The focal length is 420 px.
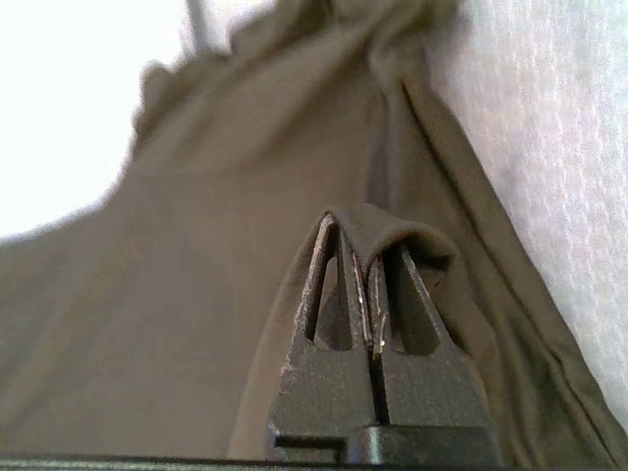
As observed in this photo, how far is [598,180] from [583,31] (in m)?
0.053

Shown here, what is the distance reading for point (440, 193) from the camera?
18.4 cm

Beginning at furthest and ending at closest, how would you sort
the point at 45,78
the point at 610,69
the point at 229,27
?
1. the point at 45,78
2. the point at 229,27
3. the point at 610,69

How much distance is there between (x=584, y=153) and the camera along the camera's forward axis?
14.5cm

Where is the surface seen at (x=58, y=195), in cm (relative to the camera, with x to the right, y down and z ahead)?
(-22.1, -3.4, 36.5)

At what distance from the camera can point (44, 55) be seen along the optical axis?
36.8cm

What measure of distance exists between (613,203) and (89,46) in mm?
367

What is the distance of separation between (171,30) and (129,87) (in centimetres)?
5.9

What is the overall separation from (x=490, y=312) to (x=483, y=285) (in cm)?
1.1

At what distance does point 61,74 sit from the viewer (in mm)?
356

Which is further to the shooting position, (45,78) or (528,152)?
(45,78)

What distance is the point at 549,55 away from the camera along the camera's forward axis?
0.498 ft

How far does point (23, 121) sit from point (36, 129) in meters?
0.024

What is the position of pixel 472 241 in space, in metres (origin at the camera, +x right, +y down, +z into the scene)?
(0.067, 0.002, 0.176)

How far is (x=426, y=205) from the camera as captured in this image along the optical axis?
7.16 inches

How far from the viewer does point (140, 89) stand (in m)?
0.310

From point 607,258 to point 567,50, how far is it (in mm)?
76

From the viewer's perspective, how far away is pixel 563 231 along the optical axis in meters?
0.154

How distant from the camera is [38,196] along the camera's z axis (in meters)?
0.384

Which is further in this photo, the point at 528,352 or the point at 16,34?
the point at 16,34

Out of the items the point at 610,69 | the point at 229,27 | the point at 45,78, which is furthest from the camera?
the point at 45,78

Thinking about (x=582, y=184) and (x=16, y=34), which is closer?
(x=582, y=184)

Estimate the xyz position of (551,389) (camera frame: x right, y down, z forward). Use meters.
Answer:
(0.092, 0.060, 0.160)
